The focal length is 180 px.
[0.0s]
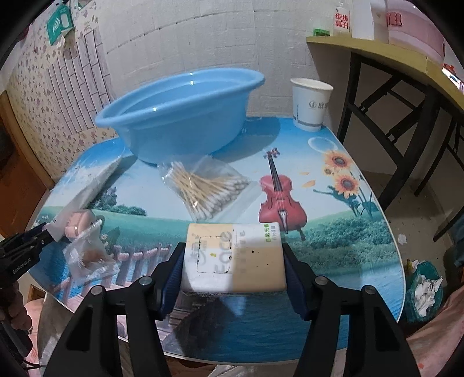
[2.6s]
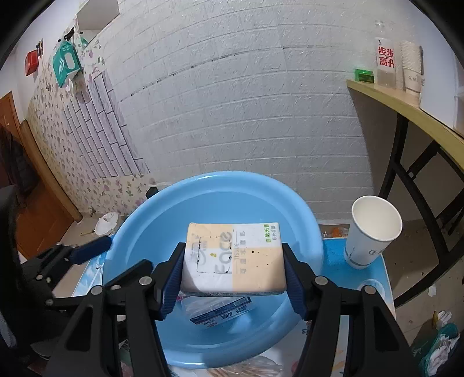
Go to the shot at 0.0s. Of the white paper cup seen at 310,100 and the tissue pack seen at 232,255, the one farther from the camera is the white paper cup.
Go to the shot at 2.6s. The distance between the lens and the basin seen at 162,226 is 0.269 meters.
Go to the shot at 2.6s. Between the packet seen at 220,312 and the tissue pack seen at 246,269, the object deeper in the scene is the packet.
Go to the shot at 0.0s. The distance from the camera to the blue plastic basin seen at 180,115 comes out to 0.155 meters.
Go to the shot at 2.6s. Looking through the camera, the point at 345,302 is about 0.058 meters away.
